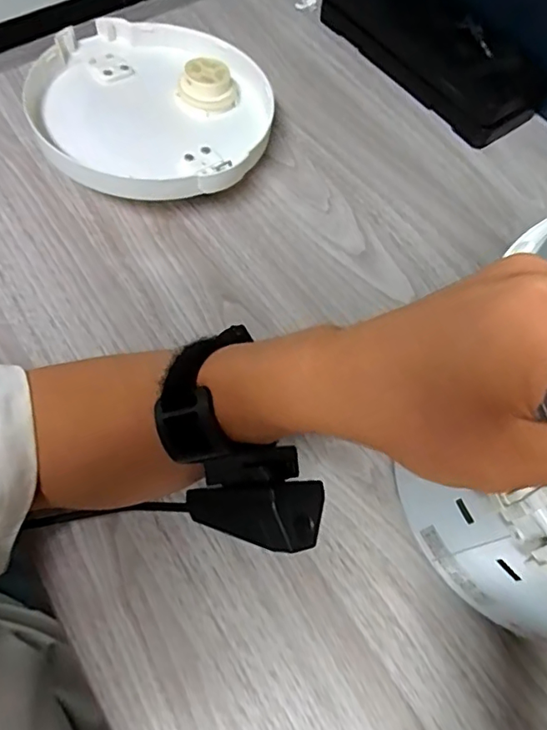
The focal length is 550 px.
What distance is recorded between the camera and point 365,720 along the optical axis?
0.329 meters

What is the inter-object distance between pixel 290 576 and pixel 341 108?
0.440 m

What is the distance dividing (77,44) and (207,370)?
1.416ft

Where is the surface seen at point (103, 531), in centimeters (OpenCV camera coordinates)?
(-11.1, 10.9, 36.5)

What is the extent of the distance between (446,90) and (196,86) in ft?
0.827

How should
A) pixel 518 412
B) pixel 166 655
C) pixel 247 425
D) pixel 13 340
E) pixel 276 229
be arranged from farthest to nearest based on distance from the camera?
pixel 276 229 → pixel 13 340 → pixel 166 655 → pixel 247 425 → pixel 518 412

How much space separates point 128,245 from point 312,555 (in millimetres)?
285

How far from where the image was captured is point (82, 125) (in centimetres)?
48.4

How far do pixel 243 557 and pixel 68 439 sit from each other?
15.1cm

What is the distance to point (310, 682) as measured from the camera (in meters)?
0.335

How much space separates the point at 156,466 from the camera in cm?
27.5

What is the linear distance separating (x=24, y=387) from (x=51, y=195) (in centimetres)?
25.2

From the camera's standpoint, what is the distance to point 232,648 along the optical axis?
0.341 m

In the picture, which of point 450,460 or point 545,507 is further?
point 545,507

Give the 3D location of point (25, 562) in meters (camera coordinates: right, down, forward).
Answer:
(-0.227, 0.181, 0.510)

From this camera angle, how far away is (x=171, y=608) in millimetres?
347

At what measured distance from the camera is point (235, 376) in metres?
0.222

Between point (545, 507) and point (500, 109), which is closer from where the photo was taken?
point (545, 507)

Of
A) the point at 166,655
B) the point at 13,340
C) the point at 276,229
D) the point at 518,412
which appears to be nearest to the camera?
the point at 518,412

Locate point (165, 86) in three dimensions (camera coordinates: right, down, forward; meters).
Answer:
(-0.101, -0.261, 0.504)

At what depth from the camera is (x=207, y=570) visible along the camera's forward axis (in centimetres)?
35.9

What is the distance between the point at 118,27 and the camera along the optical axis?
504 mm
